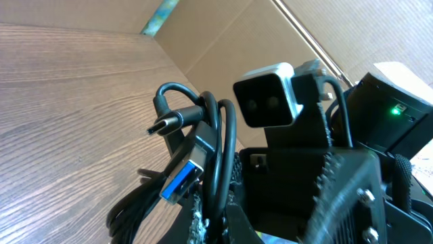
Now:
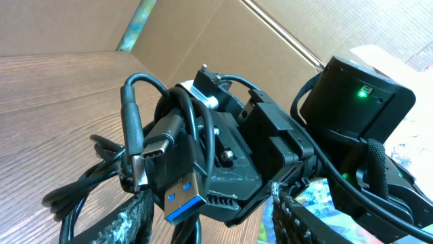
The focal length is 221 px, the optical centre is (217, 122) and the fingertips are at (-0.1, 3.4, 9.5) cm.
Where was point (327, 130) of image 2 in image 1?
[357, 142]
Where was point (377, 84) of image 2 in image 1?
[412, 103]
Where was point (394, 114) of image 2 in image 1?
[424, 133]
